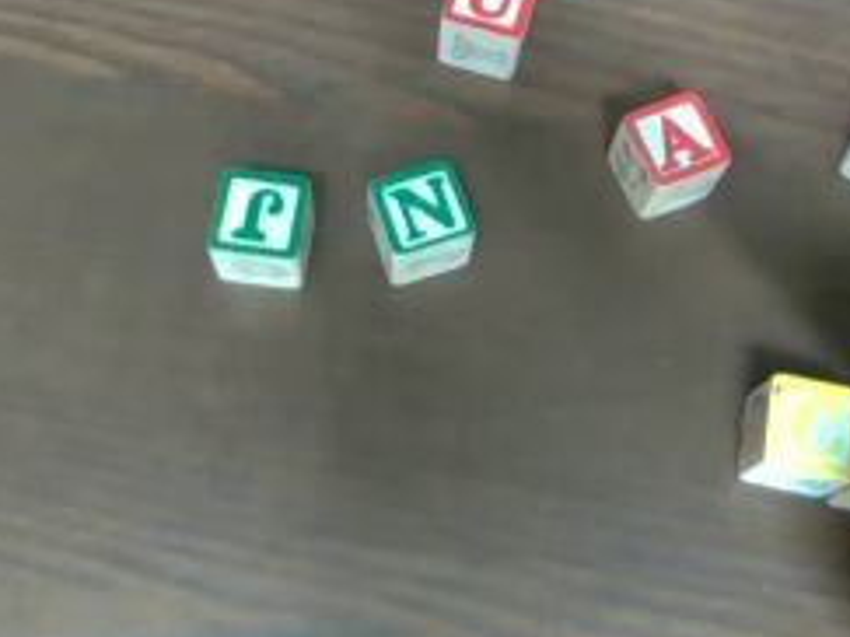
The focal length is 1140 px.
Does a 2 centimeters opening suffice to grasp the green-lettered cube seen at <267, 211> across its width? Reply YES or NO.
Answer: NO
